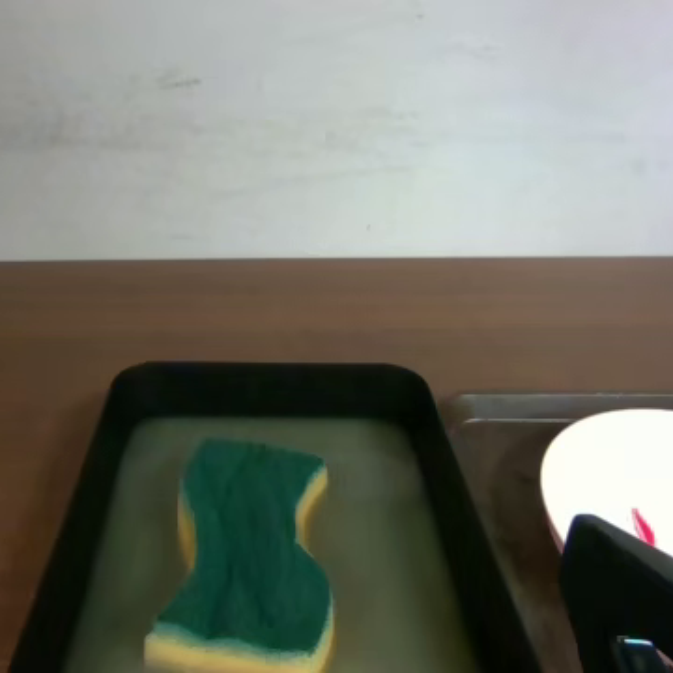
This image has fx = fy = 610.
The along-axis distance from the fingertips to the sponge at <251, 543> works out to 12.8 cm.
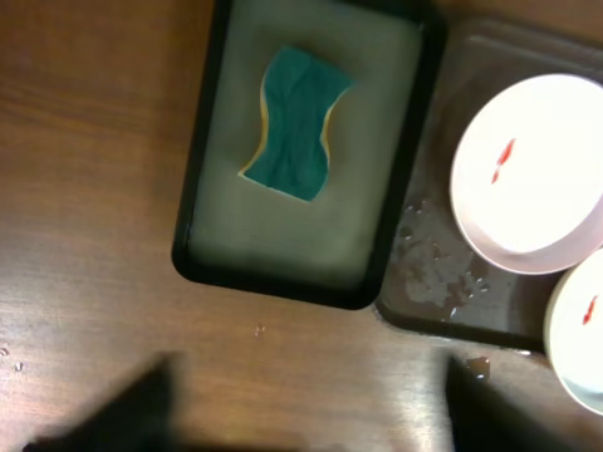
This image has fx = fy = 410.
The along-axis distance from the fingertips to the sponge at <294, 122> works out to 27.3 cm.
